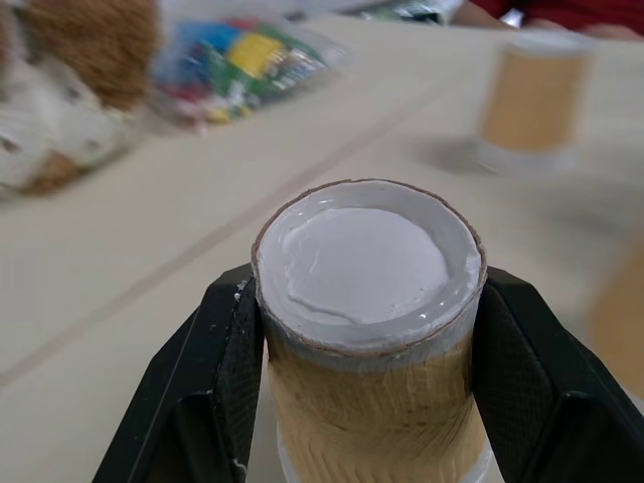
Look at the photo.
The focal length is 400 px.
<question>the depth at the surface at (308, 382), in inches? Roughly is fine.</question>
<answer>3 in</answer>
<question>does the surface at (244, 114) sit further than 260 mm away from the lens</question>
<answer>yep</answer>
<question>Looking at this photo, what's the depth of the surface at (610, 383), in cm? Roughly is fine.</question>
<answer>6 cm</answer>
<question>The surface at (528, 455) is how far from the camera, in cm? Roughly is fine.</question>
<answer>6 cm</answer>
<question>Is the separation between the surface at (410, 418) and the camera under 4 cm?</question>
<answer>nope</answer>
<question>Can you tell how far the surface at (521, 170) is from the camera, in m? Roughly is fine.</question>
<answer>0.27 m</answer>
